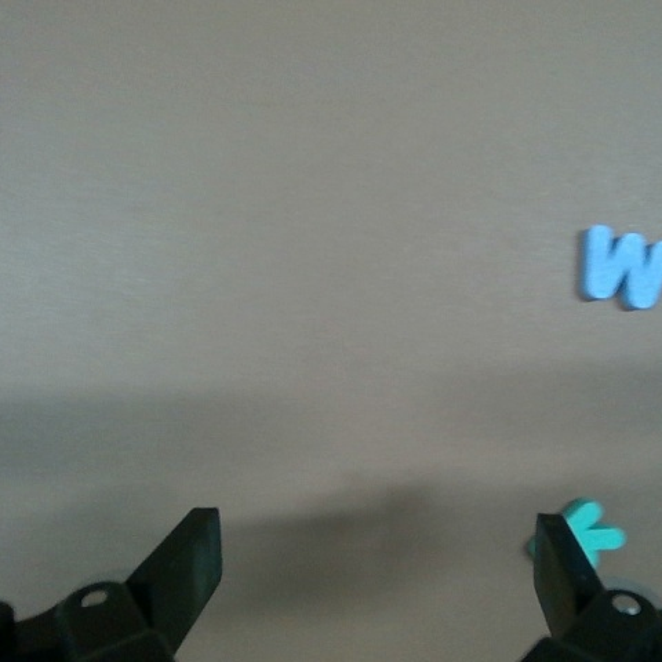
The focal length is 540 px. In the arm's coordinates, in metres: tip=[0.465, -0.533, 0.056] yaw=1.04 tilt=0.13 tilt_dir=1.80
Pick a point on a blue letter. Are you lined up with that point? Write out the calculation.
Blue letter: at (618, 265)
Spot straight below the gripper: (374, 484)
Offset right in the image: about 0.105 m
Offset up in the image: about 0.091 m
Image right, in the arm's axes = (cos(yaw), sin(yaw)) = (cos(1.04), sin(1.04)) = (0.506, 0.862)
Image up, in the arm's axes = (-sin(yaw), cos(yaw)) = (-0.862, 0.506)
Move = offset right * image right + offset up * image up = 0.105 * (0.506, 0.862) + 0.091 * (-0.862, 0.506) = (-0.025, 0.137) m
Target = tip + move = (0.465, -0.533) + (-0.025, 0.137) = (0.440, -0.396) m
Length of the move = sqrt((-0.025)^2 + 0.137^2) = 0.139 m
Lined up (within 0.02 m)? 0.139 >= 0.02, so no
